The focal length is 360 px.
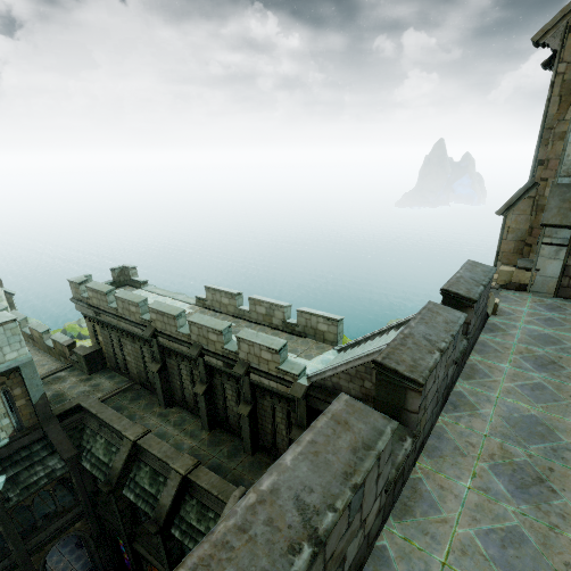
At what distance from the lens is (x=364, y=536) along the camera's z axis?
11.4 feet

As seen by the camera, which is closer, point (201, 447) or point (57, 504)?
point (201, 447)

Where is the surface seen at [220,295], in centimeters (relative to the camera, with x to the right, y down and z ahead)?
(-356, 64, 2016)

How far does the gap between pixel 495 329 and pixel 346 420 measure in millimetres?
7207

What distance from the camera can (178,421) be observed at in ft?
61.9

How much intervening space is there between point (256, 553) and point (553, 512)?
4.13m

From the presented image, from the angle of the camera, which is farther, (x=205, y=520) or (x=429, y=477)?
(x=205, y=520)

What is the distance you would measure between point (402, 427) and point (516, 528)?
1.71 m

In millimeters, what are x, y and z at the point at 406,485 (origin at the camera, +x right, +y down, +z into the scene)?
(1648, 2726, 4664)

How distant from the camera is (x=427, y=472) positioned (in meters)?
4.85

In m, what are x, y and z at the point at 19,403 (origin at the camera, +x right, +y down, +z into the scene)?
(-12.66, 5.72, 17.41)

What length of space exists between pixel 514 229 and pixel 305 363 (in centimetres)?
908

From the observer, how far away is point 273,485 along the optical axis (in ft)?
9.11

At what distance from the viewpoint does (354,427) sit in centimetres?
343

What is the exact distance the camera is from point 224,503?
13579mm

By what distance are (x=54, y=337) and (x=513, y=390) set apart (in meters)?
27.4

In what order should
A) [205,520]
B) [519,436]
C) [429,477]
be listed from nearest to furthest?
[429,477] → [519,436] → [205,520]

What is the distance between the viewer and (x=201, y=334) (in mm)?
16409

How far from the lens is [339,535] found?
279 centimetres

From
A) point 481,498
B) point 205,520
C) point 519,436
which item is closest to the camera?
point 481,498

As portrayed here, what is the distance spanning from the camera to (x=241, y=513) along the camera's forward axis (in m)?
2.54

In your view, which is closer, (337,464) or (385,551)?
(337,464)

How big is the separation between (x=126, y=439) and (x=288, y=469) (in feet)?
55.2
